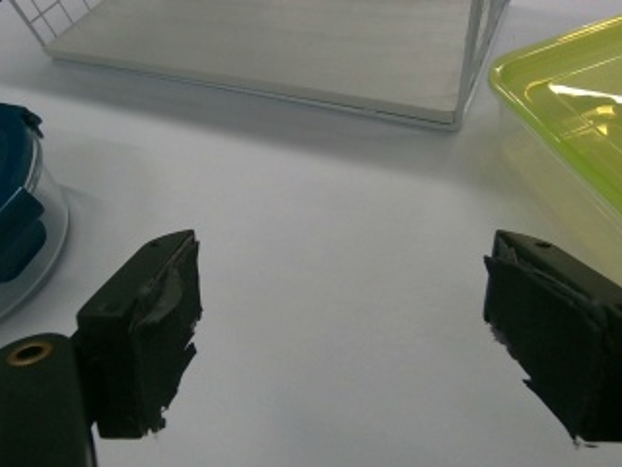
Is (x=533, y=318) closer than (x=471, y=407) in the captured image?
Yes

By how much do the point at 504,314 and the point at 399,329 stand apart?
11.5 centimetres

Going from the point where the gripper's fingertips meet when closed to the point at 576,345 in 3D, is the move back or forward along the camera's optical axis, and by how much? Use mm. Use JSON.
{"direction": "back", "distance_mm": 41}

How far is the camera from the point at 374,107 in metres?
0.29

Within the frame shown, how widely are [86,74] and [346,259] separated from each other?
1.044ft

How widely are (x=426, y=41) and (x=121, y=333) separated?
0.31 m

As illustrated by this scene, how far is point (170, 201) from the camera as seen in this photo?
10.93 inches

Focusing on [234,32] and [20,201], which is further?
[234,32]

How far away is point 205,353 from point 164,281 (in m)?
0.14

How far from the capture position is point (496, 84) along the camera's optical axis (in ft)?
0.72

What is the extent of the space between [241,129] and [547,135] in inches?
7.72

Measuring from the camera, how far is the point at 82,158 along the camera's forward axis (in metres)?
0.32

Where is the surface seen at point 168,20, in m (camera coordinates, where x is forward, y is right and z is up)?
(0.395, -0.135, 0.201)

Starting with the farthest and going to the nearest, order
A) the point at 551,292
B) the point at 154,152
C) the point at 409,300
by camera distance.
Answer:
the point at 154,152 → the point at 409,300 → the point at 551,292

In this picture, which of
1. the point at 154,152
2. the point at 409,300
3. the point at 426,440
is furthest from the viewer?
the point at 154,152

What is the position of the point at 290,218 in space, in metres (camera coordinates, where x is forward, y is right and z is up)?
(0.253, -0.012, 0.009)

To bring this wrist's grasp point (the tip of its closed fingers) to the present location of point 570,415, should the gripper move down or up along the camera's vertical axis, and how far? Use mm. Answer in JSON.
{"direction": "down", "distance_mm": 25}

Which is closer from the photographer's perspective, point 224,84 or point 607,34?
point 607,34

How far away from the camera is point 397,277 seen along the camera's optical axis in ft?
0.72

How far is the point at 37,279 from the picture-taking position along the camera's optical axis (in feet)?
0.82

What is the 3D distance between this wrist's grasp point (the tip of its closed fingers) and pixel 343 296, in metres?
0.11

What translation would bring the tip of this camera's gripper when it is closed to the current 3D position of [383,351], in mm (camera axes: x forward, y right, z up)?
(87, 27, -49)

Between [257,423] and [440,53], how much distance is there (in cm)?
26.6

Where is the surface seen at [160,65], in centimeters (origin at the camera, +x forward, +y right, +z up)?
(35.3, -12.7, 14.1)

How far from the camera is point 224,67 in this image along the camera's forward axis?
33.5 centimetres

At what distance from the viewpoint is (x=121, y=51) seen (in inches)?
14.82

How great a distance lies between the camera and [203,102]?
0.33m
